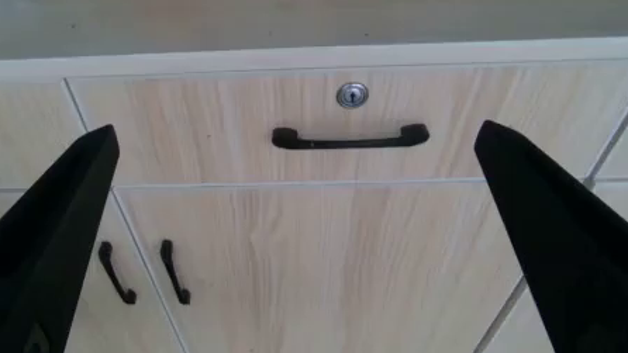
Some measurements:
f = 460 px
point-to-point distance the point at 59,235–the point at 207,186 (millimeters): 322
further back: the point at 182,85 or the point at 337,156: point at 337,156
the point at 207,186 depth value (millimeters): 398
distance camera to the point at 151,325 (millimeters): 636
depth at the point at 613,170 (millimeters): 411
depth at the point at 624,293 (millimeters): 78
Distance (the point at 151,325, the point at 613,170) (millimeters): 577
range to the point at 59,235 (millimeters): 80
